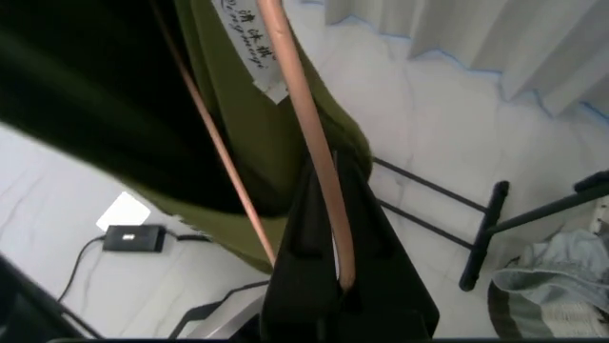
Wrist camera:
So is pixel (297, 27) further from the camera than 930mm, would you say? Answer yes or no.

Yes.

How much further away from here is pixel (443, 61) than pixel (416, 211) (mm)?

The depth of pixel (443, 61) exceeds that of pixel (416, 211) by 220mm.

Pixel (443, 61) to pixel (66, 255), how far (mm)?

Measured in 3D, the distance from pixel (443, 61) to pixel (66, 255) is 1699mm.

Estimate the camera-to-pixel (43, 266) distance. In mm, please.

The depth of pixel (43, 266) is 1141mm.

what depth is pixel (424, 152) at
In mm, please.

Along the camera's viewing axis, pixel (424, 152) is 1176mm out.

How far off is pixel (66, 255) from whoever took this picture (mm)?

From where the picture was taken, pixel (66, 255) is about 1148mm away.

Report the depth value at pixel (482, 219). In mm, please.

The depth of pixel (482, 219) is 1056mm.

